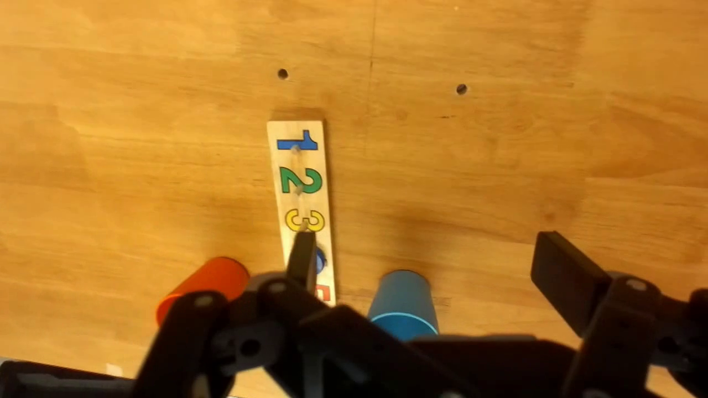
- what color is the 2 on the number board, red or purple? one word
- Green
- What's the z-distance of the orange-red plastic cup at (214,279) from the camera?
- Depth: 41.9 centimeters.
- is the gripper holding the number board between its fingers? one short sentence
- No, the board is lying on the wooden surface.
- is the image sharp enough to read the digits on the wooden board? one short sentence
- Yes, it's a bit soft, but the unblocked digits are readable.
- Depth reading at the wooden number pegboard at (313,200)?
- Looks like 40.8 centimeters.
